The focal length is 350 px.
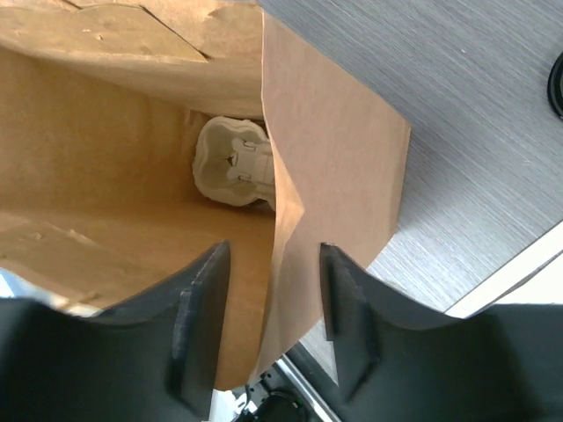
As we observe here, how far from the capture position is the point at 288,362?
0.47 meters

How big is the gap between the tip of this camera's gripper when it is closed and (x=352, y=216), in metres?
0.07

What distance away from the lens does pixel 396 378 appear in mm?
59

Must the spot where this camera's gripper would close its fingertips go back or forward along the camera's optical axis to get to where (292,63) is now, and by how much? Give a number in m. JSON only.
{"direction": "back", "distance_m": 0.018}

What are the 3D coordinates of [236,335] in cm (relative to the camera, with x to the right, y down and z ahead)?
(-1.9, 5.2, 14.4)

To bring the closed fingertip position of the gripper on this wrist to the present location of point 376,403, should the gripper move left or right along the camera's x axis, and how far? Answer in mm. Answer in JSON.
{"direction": "right", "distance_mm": 23}

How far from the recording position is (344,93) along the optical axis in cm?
17.3

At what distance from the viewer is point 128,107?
34.3cm

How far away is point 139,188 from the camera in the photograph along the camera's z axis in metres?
0.37

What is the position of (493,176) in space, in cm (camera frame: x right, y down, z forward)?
(20.9, -3.4, 33.9)

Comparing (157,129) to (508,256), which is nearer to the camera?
(508,256)

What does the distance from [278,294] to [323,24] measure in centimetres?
36.8

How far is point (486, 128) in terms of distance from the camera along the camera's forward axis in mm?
337

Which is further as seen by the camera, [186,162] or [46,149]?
[186,162]

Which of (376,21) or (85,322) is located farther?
(376,21)

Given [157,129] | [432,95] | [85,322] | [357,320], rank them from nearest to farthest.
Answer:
[85,322] < [357,320] < [432,95] < [157,129]

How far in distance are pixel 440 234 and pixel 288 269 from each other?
0.28 meters

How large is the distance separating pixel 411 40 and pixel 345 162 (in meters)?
0.26

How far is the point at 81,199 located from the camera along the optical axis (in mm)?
312

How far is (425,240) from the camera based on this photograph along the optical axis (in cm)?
37.5

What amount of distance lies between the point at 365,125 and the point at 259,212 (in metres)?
0.26

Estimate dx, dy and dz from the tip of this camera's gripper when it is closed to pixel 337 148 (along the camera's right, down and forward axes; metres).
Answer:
(0.030, -0.049, 0.020)

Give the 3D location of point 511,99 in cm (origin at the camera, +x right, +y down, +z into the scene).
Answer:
(21.8, -10.6, 32.5)

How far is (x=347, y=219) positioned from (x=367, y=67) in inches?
10.10

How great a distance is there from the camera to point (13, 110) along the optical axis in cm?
25.6

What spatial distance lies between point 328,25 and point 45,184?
33.4cm

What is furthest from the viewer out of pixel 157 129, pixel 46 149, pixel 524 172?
pixel 157 129
